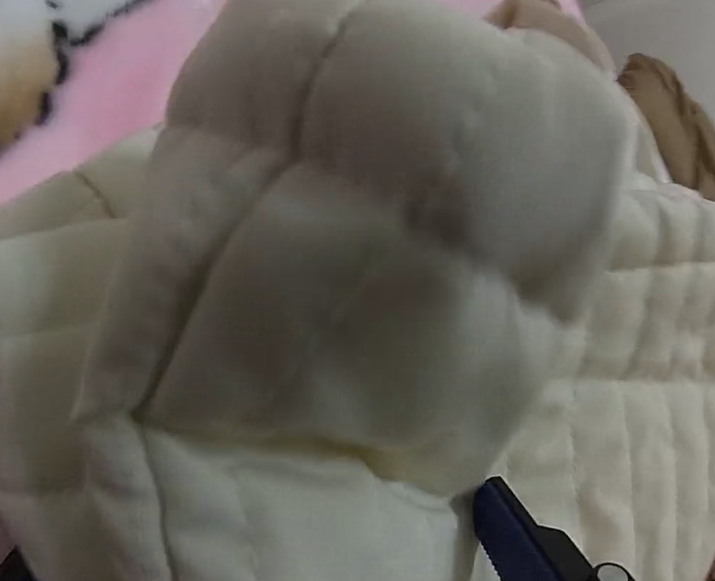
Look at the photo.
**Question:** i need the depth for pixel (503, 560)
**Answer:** About 8.3 cm.

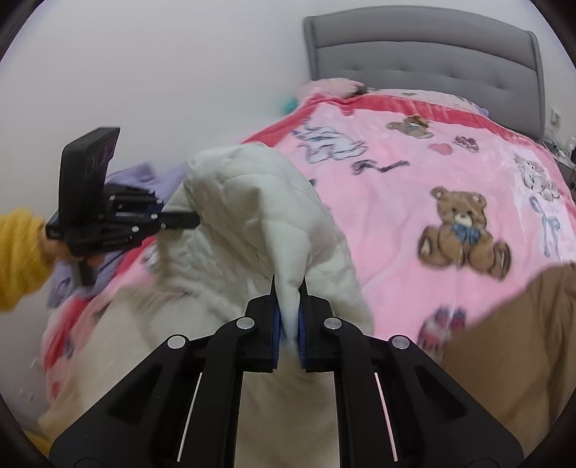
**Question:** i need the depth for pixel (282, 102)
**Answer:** About 118.9 cm.

